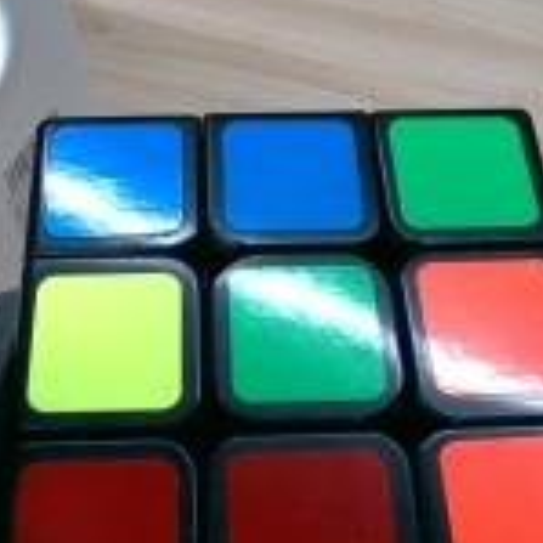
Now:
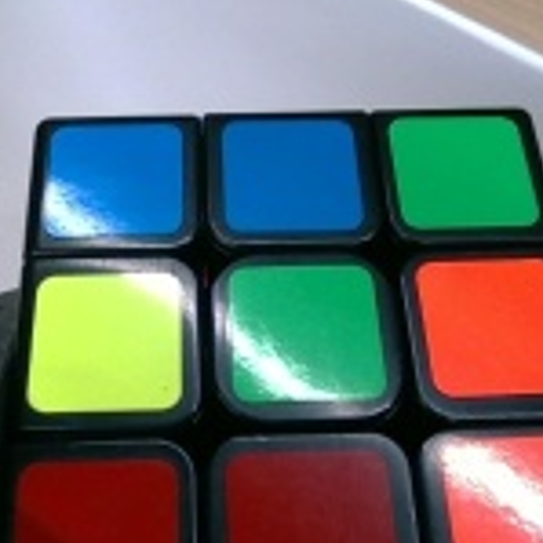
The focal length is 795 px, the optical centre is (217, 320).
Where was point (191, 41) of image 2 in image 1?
out of view
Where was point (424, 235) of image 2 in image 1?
moved
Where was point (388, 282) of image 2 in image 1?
moved
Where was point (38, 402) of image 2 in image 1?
moved
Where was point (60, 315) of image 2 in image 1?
moved
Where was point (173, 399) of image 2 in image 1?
moved
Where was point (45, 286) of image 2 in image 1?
moved
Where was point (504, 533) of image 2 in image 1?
moved
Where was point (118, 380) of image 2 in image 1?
moved
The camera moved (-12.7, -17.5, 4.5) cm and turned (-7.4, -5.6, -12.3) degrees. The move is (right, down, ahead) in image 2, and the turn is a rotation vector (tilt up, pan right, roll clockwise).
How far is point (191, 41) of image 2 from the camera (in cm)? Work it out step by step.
Match in image 1: out of view, so can't triangulate
Estimated depth: about 17.0 cm
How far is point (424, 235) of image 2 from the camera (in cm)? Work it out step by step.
Match in image 1: it moved, so can't triangulate
Estimated depth: about 8.3 cm
